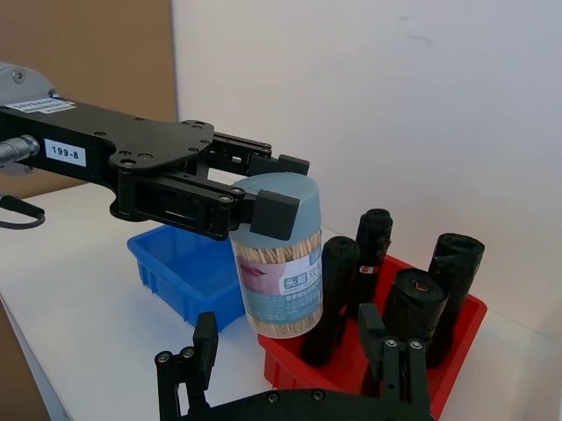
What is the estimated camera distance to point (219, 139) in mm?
204

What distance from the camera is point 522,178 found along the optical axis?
0.44 m

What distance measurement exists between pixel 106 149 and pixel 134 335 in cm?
34.0

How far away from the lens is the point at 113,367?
1.274 ft

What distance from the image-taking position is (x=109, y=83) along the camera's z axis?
0.73 meters

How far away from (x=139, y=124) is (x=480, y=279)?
0.52 m

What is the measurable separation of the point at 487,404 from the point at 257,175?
1.279 ft

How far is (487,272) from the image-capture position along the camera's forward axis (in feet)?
1.66

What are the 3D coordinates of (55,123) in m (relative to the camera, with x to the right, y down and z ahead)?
(-0.104, -0.041, 0.160)

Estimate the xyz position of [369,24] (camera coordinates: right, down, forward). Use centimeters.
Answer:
(13.2, -27.4, 50.6)

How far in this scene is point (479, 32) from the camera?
420mm

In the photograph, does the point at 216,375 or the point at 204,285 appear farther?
the point at 204,285

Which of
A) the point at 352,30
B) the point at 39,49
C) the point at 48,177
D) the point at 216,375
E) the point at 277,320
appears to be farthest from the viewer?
the point at 48,177

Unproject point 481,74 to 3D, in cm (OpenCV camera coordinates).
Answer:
(25.4, -17.2, 43.2)

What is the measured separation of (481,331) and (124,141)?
0.52 m

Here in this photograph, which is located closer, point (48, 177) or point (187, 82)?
point (48, 177)

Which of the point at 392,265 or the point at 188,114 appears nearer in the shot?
the point at 392,265

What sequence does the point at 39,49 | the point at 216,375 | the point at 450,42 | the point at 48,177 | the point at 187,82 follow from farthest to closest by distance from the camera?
the point at 187,82 > the point at 48,177 > the point at 39,49 > the point at 450,42 > the point at 216,375

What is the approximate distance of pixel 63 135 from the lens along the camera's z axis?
158 mm

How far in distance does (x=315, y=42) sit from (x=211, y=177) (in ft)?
1.33

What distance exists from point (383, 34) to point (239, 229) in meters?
0.46

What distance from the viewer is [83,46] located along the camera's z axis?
2.209ft

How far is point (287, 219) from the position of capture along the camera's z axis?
147 mm
